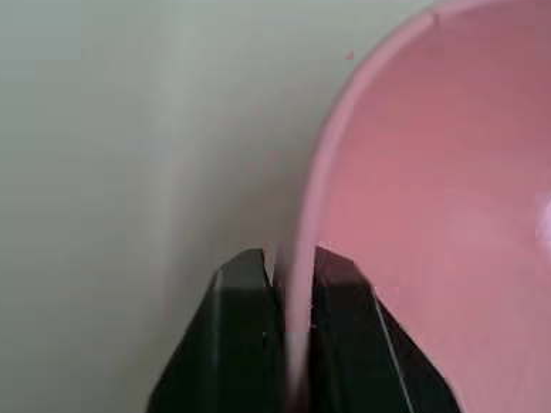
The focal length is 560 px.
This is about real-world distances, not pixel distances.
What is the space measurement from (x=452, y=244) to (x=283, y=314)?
0.070 m

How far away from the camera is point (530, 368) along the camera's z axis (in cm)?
13.1

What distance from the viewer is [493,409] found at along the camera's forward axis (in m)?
0.123

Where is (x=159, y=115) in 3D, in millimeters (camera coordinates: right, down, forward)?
(-32, -25, 155)

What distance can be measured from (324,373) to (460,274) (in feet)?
0.249

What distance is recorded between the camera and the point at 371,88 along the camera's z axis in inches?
3.12

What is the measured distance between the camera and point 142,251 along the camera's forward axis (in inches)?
5.50

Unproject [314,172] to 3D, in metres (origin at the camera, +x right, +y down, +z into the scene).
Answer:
(0.005, -0.005, 0.077)

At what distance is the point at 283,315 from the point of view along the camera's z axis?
70 mm

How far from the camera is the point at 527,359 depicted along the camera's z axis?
131mm

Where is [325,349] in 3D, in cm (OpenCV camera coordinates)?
(0.6, 1.7, 6.5)

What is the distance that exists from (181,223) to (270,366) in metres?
0.087

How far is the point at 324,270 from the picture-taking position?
7.5cm

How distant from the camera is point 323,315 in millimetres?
69

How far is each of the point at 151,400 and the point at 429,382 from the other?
0.032 meters

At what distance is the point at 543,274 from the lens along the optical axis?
13.4cm

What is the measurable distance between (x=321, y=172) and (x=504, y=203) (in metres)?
0.070
